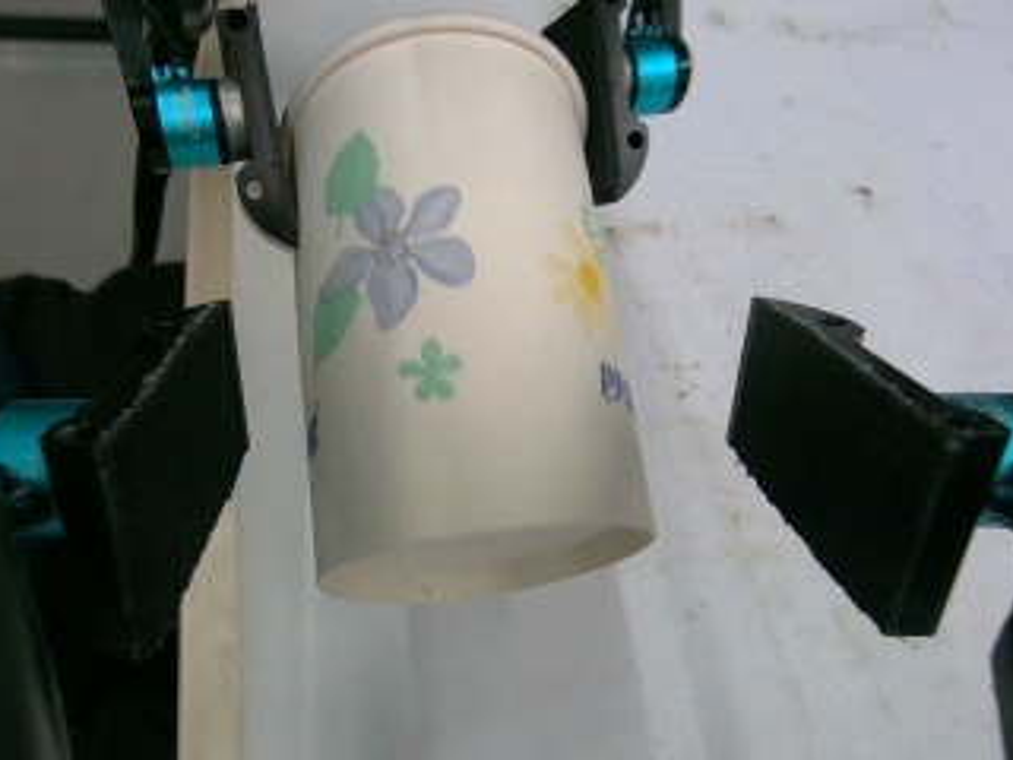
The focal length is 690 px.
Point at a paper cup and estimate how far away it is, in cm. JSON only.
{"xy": [476, 463], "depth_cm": 8.2}
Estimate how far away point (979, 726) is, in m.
0.178
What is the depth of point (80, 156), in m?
1.131
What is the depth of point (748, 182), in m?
0.285
